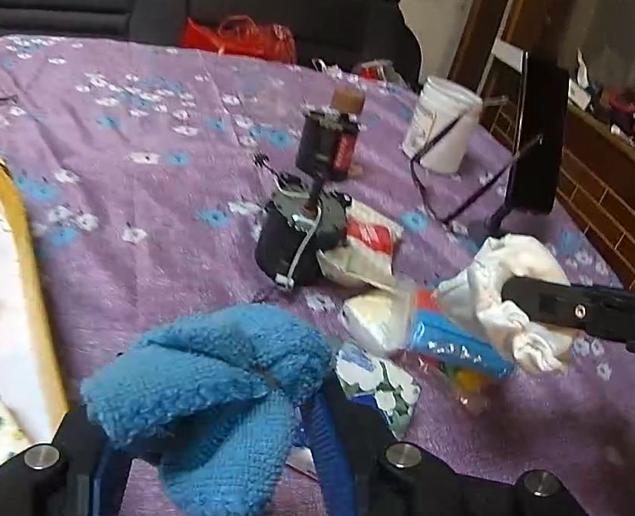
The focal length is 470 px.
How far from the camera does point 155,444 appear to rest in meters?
0.08

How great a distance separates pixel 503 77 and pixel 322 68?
68.2 cm

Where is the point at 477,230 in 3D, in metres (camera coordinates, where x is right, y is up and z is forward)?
(0.186, 0.029, 0.521)

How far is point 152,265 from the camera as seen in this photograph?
1.041 ft

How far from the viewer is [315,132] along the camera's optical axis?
467 mm

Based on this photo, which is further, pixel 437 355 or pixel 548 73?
pixel 548 73

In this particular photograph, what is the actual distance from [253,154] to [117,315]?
0.867 ft

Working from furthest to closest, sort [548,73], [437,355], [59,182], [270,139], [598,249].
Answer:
[598,249], [270,139], [548,73], [59,182], [437,355]

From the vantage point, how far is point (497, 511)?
0.07 m

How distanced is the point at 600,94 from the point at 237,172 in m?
1.29

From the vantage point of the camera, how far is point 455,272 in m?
0.43

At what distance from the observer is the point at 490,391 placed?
1.070ft

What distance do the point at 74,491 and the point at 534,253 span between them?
208 millimetres

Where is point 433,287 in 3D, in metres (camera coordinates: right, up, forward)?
(0.102, -0.026, 0.403)

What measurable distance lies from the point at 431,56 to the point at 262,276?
1948 mm

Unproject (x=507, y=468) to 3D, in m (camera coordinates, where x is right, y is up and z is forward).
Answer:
(0.131, -0.137, 0.273)

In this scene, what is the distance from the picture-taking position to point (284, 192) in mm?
343

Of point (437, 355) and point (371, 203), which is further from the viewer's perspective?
point (371, 203)

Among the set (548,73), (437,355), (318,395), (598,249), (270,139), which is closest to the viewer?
(318,395)

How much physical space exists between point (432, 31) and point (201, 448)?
7.091ft

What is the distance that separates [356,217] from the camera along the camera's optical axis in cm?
41.3

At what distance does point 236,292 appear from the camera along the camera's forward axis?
324mm

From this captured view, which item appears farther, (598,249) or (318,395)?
(598,249)
